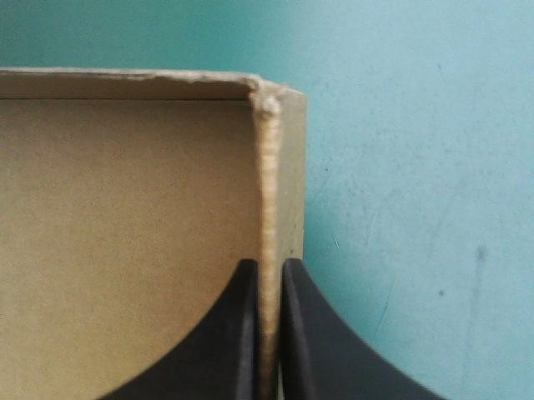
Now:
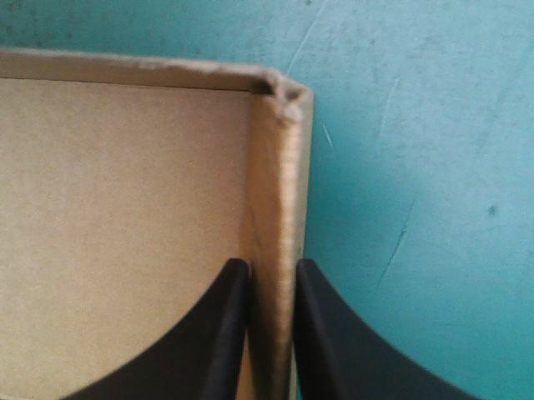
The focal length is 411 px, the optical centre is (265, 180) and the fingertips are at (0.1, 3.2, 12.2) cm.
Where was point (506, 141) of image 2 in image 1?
[445, 250]
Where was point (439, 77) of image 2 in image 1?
[401, 211]
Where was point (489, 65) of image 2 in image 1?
[431, 206]
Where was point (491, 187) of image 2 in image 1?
[439, 278]
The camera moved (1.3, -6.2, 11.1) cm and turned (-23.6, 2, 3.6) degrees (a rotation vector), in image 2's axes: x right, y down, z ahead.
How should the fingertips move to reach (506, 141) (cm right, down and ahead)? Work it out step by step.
In image 1: (445, 250)
Lens distortion: small
Without the rotation = (445, 250) rotated by (23.6, -2, -3.6) degrees = (430, 67)
Disparity in x = 430 - 506 = -76 px
Pixels from centre = 430 - 265 = 165 px
Depth = (focal length × move right - pixels from centre × move ahead) / disparity = (411 × 1.3 - 165 × 11.1) / (-76) = (534.3 - 1831.5) / (-76) = -1297.2 / (-76) = 17.1 cm
Right of the camera = (x - centre x) × depth / focal length = (506 - 265) × 17.1 / 411 = 10.0 cm
Down from the camera = (y - centre y) × depth / focal length = (141 - 180) × 17.1 / 411 = -1.6 cm
Offset = (right, down, depth) - fingertips = (10.0, -1.6, 17.1) - (0.1, 3.2, 12.2) = (9.9, -4.8, 4.9) cm
Would the fingertips close on that exact spot? no
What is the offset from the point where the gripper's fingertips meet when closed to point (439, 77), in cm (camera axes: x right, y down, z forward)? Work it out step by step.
In image 1: (401, 211)
Lens distortion: small
Without the rotation = (401, 211) rotated by (23.6, -2, -3.6) degrees = (389, 28)
Disparity in x = 389 - 439 = -50 px
Pixels from centre = 389 - 265 = 124 px
Depth = (focal length × move right - pixels from centre × move ahead) / disparity = (411 × 1.3 - 124 × 11.1) / (-50) = (534.3 - 1376.4) / (-50) = -842.1 / (-50) = 16.8 cm
Right of the camera = (x - centre x) × depth / focal length = (439 - 265) × 16.8 / 411 = 7.1 cm
Down from the camera = (y - centre y) × depth / focal length = (77 - 180) × 16.8 / 411 = -4.2 cm
Offset = (right, down, depth) - fingertips = (7.1, -4.2, 16.8) - (0.1, 3.2, 12.2) = (7.0, -7.4, 4.6) cm
Would the fingertips close on that exact spot? no
